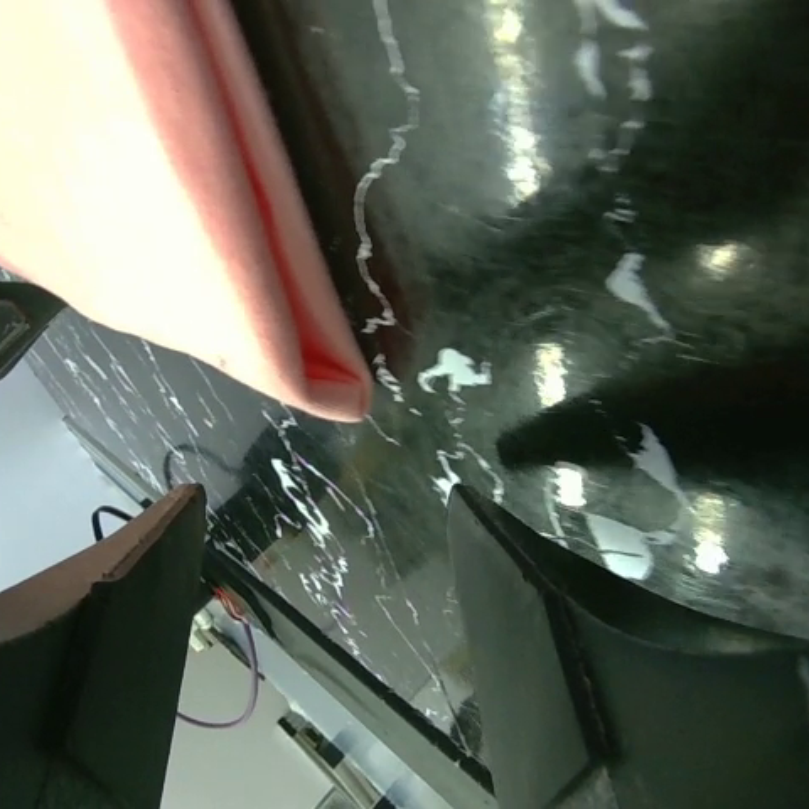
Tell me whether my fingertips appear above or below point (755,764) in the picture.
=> above
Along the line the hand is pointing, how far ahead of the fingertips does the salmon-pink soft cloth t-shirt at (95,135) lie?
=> 6 cm
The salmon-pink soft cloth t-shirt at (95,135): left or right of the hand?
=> left
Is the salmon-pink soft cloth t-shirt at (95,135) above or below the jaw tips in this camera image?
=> above
